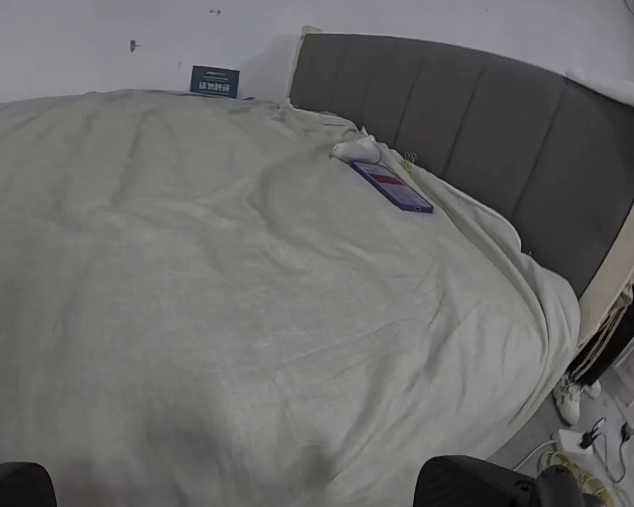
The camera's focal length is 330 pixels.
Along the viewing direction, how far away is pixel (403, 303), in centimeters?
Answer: Pixel (403, 303) sits about 29.1 cm away.
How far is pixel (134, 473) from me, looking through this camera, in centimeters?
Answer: Roughly 11.4 cm.
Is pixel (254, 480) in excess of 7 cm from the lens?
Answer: yes
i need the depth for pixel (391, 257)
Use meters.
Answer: Roughly 0.356 m.
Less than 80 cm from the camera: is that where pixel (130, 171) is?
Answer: yes
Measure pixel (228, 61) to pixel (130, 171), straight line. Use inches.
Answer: It comes to 38.1 in.
